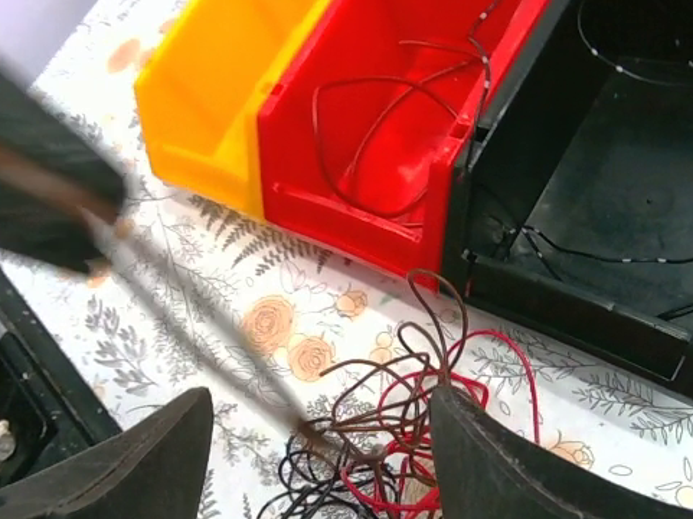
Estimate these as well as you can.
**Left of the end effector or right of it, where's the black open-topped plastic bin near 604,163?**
right

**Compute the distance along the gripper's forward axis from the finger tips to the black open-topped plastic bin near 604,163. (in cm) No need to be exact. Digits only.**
17

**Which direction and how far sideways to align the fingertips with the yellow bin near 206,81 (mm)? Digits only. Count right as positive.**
-83

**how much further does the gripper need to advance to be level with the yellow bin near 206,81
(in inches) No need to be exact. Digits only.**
12

